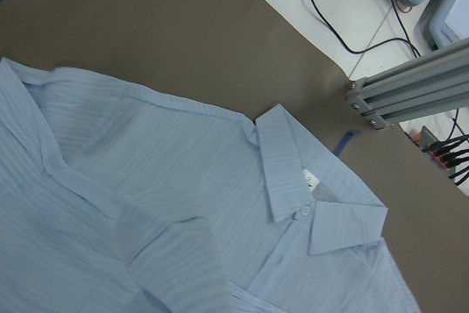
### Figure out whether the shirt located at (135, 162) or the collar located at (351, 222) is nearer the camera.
the shirt

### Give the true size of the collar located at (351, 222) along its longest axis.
0.181 m

